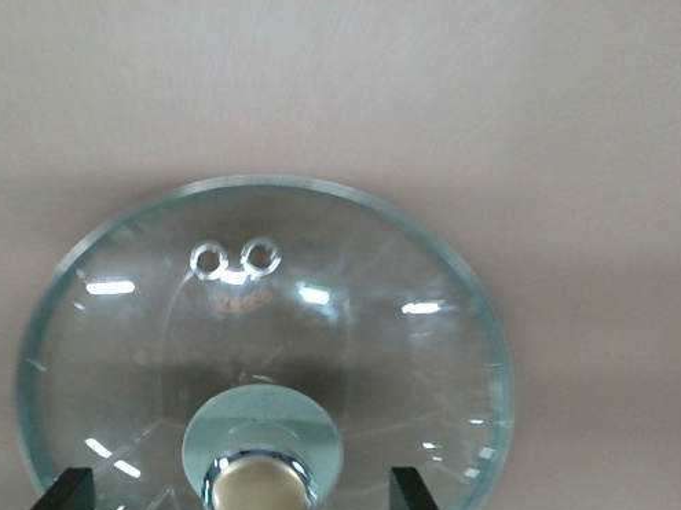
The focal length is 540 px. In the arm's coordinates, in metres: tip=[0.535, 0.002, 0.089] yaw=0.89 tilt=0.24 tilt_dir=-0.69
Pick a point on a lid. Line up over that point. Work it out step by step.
Lid: at (259, 342)
Where the gripper would land: (255, 345)
Offset right in the image ≈ 0.002 m
Offset up in the image ≈ 0.000 m
Image right, in the arm's axes = (cos(yaw), sin(yaw)) = (cos(0.89), sin(0.89)) = (0.629, 0.777)
Image up, in the arm's axes = (-sin(yaw), cos(yaw)) = (-0.777, 0.629)
Move = offset right × image right + offset up × image up = 0.002 × (0.629, 0.777) + 0.000 × (-0.777, 0.629) = (0.001, 0.002) m
Goal = tip + move = (0.535, 0.002) + (0.001, 0.002) = (0.536, 0.004) m
Length of the move = √(0.001² + 0.002²) = 0.002 m
Lined up already (within 0.02 m)? 0.002 < 0.02, so yes
